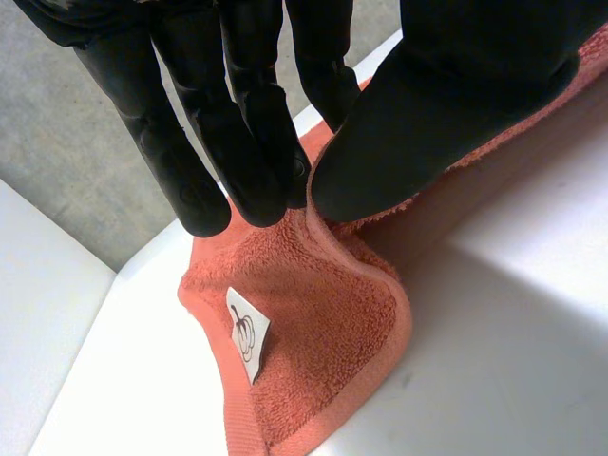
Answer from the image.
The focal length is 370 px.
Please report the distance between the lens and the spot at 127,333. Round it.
It's roughly 15 in from the lens.
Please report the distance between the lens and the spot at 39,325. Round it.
It's roughly 18 in from the lens.
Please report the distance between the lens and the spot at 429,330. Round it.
It's roughly 6 in from the lens.
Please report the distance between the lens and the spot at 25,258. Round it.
It's roughly 20 in from the lens.
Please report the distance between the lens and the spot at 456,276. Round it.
It's roughly 6 in from the lens.
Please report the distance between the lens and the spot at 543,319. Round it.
It's roughly 5 in from the lens.
